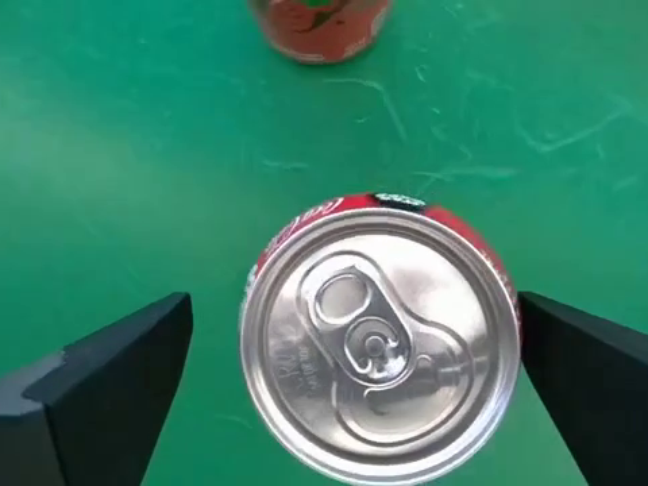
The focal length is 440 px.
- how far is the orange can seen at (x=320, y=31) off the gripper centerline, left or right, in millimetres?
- It's 11 mm left.
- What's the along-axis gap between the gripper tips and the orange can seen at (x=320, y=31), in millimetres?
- Approximately 102 mm.
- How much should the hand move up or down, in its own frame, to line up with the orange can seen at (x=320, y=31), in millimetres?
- Go 74 mm up.
